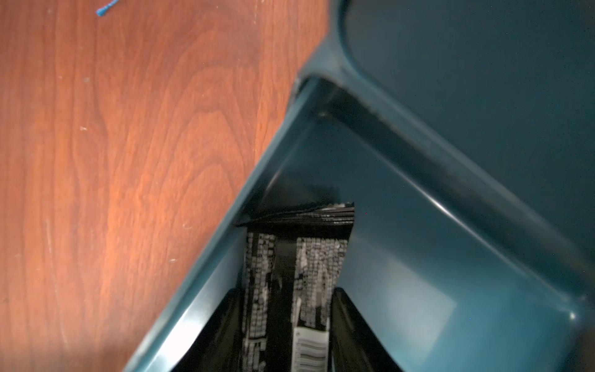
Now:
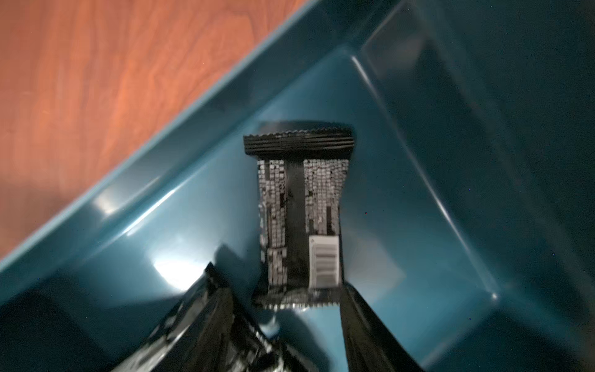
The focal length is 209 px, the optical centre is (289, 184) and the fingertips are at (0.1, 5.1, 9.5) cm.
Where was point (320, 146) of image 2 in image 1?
[316, 221]
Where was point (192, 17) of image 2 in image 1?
[166, 129]
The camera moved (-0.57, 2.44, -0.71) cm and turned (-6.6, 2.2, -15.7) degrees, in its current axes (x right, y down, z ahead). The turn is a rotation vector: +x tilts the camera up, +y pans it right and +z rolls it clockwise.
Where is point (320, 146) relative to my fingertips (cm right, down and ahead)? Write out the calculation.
Same point in image 1: (316, 221)
Lens distortion: small
With the camera's turn undone = (316, 221) rotated by (6.6, -2.2, 15.7) degrees = (300, 201)
Disparity in y = 201 − 146 = 55 px
Pixels from centre = 201 − 184 = 17 px
Depth = (focal length × move down − pixels from centre × move ahead) ÷ disparity = (209 × 2.44 − 17 × (-0.71)) ÷ 55 = (509.96 − (-12.07)) ÷ 55 = 522.03 ÷ 55 = 9.5 cm
Right of the camera = (x − centre x) × depth ÷ focal length = (320 − 289) × 9.5 ÷ 209 = 1.4 cm
Down from the camera = (y − centre y) × depth ÷ focal length = (146 − 184) × 9.5 ÷ 209 = -1.7 cm
From the fingertips = (right, down, depth) − fingertips = (1.4, -1.7, 9.5) − (0.1, 5.1, 9.5) = (1.3, -6.8, 0.0) cm
Between the fingers? no
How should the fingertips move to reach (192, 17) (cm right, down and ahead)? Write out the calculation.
Same point in image 1: (166, 129)
Lens distortion: small, but non-square pixels can throw off triangulation
Estimated depth ≈ 10.4 cm
Right of the camera ≈ -4.8 cm
Down from the camera ≈ -7.7 cm
From the fingertips = (right, down, depth) − fingertips = (-4.8, -7.7, 10.4) − (0.1, 5.1, 9.5) = (-4.9, -12.8, 0.9) cm
Between the fingers? no
